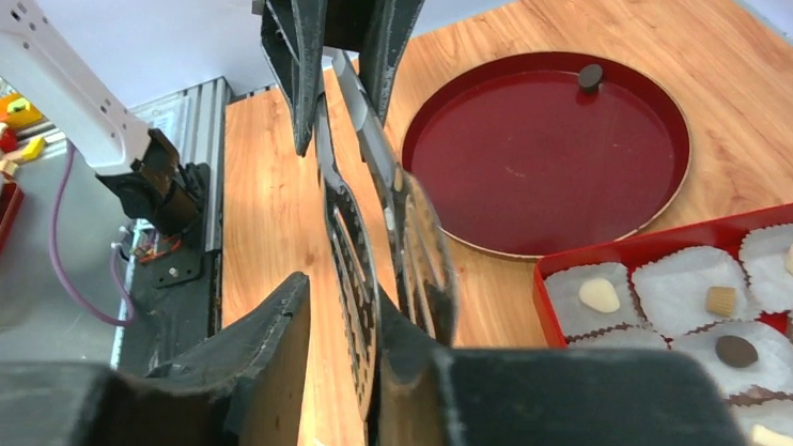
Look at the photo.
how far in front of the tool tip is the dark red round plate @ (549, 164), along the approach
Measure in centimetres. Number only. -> 30.5
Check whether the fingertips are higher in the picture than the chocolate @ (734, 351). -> yes
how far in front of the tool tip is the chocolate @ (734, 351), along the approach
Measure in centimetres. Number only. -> 7.5
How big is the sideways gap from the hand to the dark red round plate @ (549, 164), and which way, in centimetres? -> right 22.9
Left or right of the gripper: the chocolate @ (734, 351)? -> right
